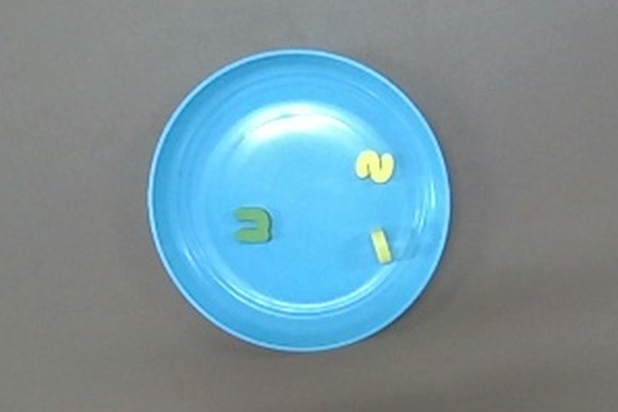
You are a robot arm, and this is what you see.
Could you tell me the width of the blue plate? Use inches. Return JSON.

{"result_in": 7.8}

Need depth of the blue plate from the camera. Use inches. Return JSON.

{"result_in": 21.1}

